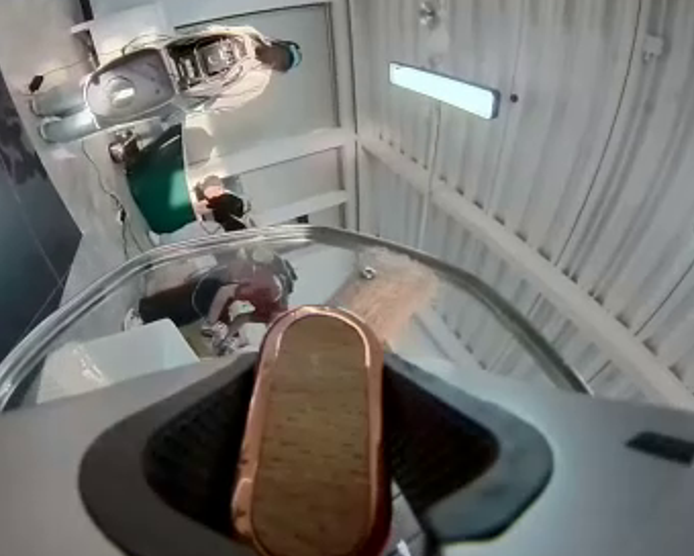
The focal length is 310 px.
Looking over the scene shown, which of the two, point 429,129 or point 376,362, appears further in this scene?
point 429,129

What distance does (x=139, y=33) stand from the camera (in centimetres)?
161.3

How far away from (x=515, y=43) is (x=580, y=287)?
1.692 m

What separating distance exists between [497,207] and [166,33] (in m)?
3.111

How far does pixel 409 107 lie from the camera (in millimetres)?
2777

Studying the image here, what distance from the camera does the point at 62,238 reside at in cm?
29.2

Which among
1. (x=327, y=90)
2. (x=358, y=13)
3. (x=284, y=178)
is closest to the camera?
(x=358, y=13)

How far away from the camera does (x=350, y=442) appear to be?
0.089 meters

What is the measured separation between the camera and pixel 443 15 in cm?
158.9

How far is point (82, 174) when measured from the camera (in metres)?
1.551

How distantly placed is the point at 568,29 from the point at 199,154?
3556mm

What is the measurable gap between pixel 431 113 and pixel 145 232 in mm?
2990

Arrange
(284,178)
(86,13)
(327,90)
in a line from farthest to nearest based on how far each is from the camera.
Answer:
1. (284,178)
2. (327,90)
3. (86,13)

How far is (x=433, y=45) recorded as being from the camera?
1.748 metres

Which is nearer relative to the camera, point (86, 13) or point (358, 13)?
point (86, 13)

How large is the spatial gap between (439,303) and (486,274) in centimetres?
99.1

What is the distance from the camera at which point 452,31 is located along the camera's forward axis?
1851 mm

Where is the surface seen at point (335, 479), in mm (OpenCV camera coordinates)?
(-2, 57, 83)

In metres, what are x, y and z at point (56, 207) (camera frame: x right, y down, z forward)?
(-0.364, -0.068, 0.284)

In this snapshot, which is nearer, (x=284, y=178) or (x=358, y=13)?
(x=358, y=13)

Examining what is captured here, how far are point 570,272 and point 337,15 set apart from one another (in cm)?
335.1

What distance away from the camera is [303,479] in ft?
0.268

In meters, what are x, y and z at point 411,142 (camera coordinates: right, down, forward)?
(0.705, -1.404, 3.008)
